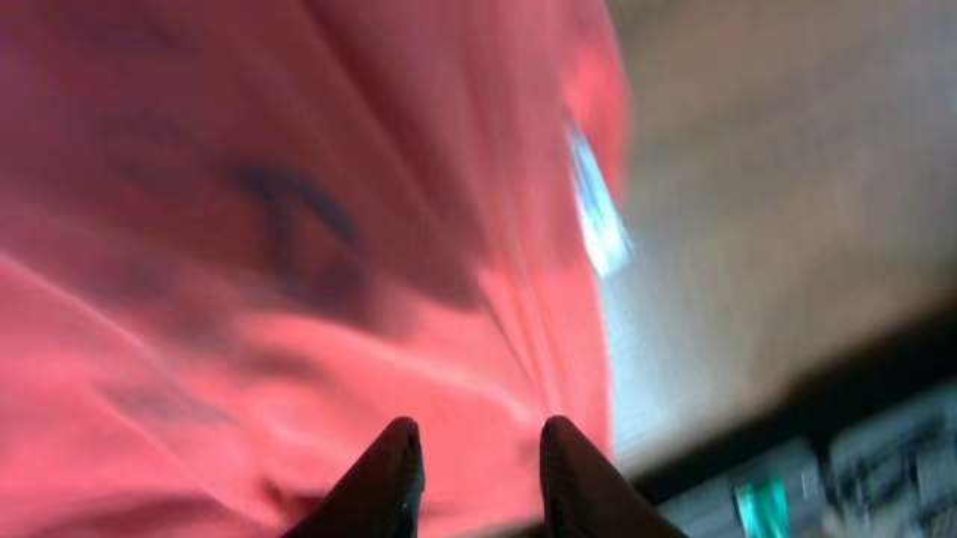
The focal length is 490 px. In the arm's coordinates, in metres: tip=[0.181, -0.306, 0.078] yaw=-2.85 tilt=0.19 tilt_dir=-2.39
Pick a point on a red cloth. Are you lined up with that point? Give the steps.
Red cloth: pixel (296, 274)
Going straight down, the gripper lands at: (439, 276)
Offset right in the image ≈ -0.041 m
Offset up in the image ≈ 0.017 m
Image right, in the arm's axes = (cos(yaw), sin(yaw)) = (cos(-2.85), sin(-2.85)) = (-0.958, -0.287)
Image up, in the arm's axes = (-sin(yaw), cos(yaw)) = (0.287, -0.958)
Move = offset right × image right + offset up × image up = -0.041 × (-0.958, -0.287) + 0.017 × (0.287, -0.958) = (0.044, -0.005) m
Target = tip + move = (0.181, -0.306) + (0.044, -0.005) = (0.225, -0.311) m
Length of the move = √(0.044² + (-0.005)²) = 0.044 m
Lined up (within 0.02 m)? 0.044 ≥ 0.02, so no
